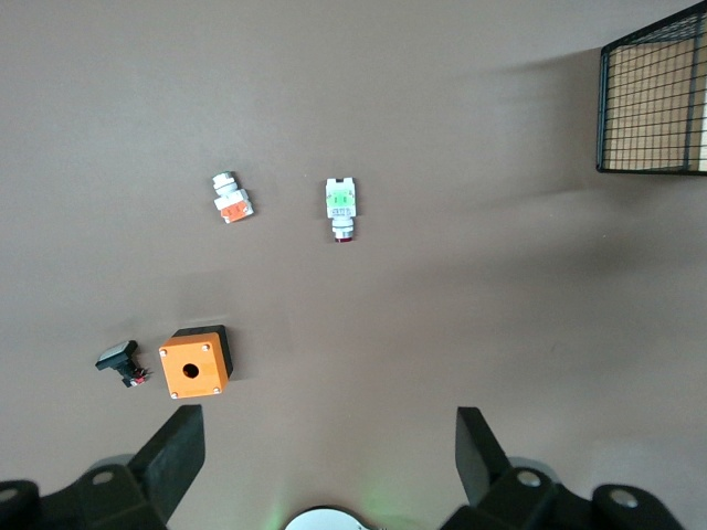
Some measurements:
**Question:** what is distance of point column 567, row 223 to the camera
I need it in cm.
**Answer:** Its depth is about 59.5 centimetres.

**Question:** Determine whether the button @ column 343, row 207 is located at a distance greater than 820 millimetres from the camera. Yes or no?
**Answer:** no

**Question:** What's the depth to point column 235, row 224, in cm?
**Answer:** That's 58.7 centimetres.

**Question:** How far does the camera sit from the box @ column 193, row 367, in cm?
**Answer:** It's about 58.3 centimetres away.

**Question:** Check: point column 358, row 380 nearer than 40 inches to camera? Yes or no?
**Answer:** yes

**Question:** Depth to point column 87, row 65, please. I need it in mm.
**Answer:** Close to 531 millimetres.

